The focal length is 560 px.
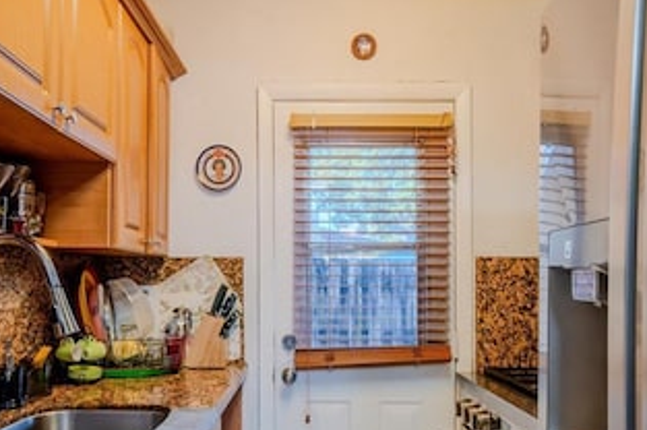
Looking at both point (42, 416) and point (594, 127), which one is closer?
point (594, 127)

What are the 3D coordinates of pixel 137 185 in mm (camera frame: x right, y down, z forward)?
(-690, -104, 2025)

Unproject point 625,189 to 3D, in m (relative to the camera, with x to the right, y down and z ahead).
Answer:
(0.40, -0.03, 0.84)

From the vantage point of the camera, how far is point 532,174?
258 centimetres

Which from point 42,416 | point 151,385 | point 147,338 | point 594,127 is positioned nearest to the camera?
point 594,127

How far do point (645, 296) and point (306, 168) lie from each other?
6.05ft

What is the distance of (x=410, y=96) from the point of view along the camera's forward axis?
259cm

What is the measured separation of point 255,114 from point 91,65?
978mm

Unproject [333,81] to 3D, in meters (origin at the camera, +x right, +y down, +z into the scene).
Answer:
(0.02, -0.55, 2.58)

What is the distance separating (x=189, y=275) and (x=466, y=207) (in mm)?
1220

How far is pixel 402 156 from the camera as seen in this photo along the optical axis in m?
2.55

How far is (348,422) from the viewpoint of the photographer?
2.37 meters

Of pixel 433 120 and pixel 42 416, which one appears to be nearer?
pixel 42 416

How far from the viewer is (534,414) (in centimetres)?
158

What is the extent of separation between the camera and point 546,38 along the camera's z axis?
52.1 inches

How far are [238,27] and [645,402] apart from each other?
2.26 metres

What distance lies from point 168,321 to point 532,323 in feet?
5.08

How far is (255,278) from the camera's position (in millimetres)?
2416

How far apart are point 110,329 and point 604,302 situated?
1845mm

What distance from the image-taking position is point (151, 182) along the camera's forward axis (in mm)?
2178

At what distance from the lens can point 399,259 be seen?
2478 millimetres

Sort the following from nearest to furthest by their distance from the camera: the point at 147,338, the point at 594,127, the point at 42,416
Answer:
the point at 594,127 < the point at 42,416 < the point at 147,338

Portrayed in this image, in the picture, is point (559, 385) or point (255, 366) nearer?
point (559, 385)
